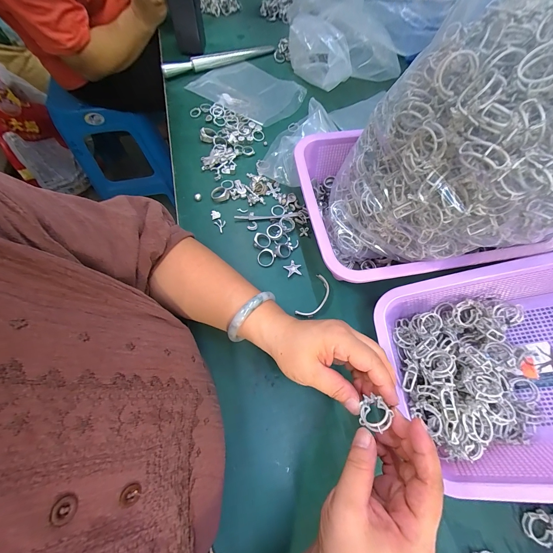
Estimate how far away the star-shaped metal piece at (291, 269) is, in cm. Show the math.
Edge pixels: (282, 266), (301, 266)
Actual span ≈ 2.6 cm
Apparent span = 301 - 282 = 19 px
Focal length ≈ 260 px
Distance = focal length × actual span / apparent span = 260 × 2.6 / 19 = 35.6 cm
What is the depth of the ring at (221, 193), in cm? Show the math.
Edge pixels: (210, 194), (230, 194)
Actual span ≈ 3.1 cm
Apparent span = 230 - 210 = 20 px
Distance = focal length × actual span / apparent span = 260 × 3.1 / 20 = 40.3 cm
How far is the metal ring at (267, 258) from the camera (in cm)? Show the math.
Edge pixels: (266, 248), (266, 268)
Actual span ≈ 2.8 cm
Apparent span = 268 - 248 = 20 px
Distance = focal length × actual span / apparent span = 260 × 2.8 / 20 = 36.4 cm
